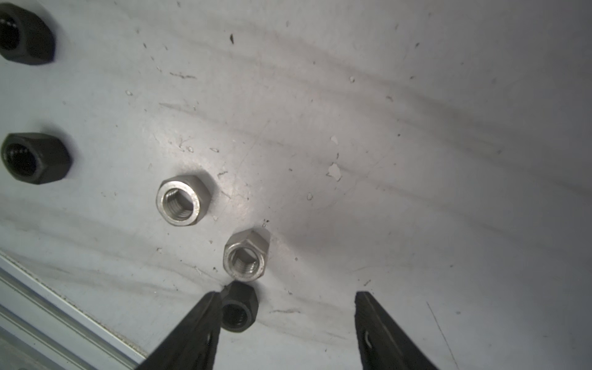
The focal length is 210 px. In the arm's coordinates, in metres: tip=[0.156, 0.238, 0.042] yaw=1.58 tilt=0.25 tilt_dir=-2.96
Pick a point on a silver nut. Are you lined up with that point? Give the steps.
Silver nut: at (245, 255)
Where the gripper would land: (291, 266)
Offset right in the picture ~ -0.026 m
Offset up in the picture ~ 0.007 m
Picture right, in the arm's axes = (cos(yaw), sin(yaw)) = (cos(1.58), sin(1.58)) = (-0.009, 1.000)
Picture up, in the arm's axes = (-sin(yaw), cos(yaw)) = (-1.000, -0.009)
Move = offset right * picture right + offset up * picture up = -0.026 * (-0.009, 1.000) + 0.007 * (-1.000, -0.009) = (-0.007, -0.026) m
Goal = tip + move = (0.156, 0.238) + (-0.007, -0.026) = (0.149, 0.212) m
Distance to move = sqrt((-0.007)**2 + (-0.026)**2) = 0.027 m
Lined up (within 0.02 m)? 0.027 >= 0.02, so no
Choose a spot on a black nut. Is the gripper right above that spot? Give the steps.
Black nut: at (238, 310)
Where the gripper would land: (291, 266)
Offset right in the picture ~ -0.031 m
Offset up in the picture ~ -0.024 m
Picture right, in the arm's axes = (cos(yaw), sin(yaw)) = (cos(1.58), sin(1.58)) = (-0.009, 1.000)
Picture up, in the arm's axes = (-sin(yaw), cos(yaw)) = (-1.000, -0.009)
Move = offset right * picture right + offset up * picture up = -0.031 * (-0.009, 1.000) + (-0.024) * (-1.000, -0.009) = (0.024, -0.031) m
Goal = tip + move = (0.156, 0.238) + (0.024, -0.031) = (0.180, 0.207) m
Distance to move = sqrt(0.024**2 + (-0.031)**2) = 0.039 m
Lined up (within 0.02 m)? 0.039 >= 0.02, so no
